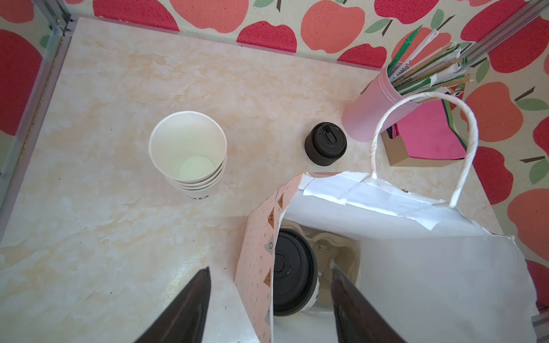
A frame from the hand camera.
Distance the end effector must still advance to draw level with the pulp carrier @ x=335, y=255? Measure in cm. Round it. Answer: 20 centimetres
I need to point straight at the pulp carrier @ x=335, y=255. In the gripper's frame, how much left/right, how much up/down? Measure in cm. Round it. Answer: right by 13 centimetres; down by 22 centimetres
